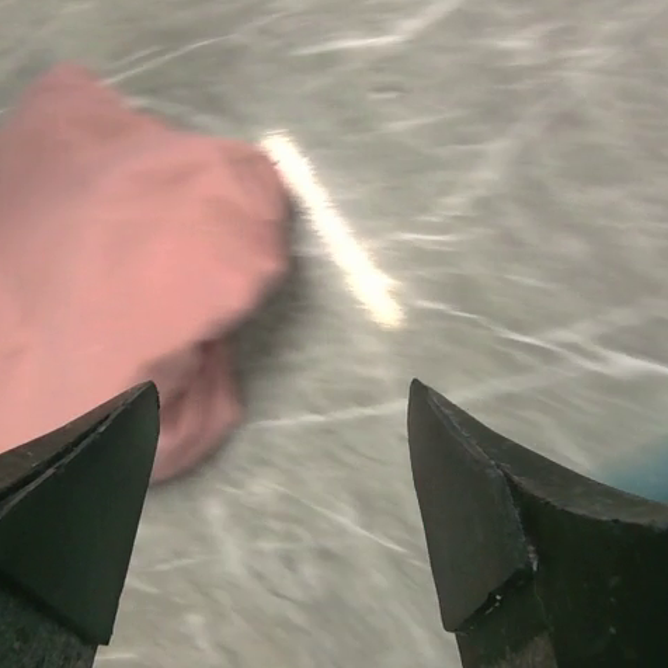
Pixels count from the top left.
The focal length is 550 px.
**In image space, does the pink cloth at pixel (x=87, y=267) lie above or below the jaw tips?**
Above.

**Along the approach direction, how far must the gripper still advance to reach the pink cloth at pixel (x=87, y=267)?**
About 15.5cm.

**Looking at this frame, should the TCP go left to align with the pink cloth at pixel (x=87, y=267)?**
Yes.

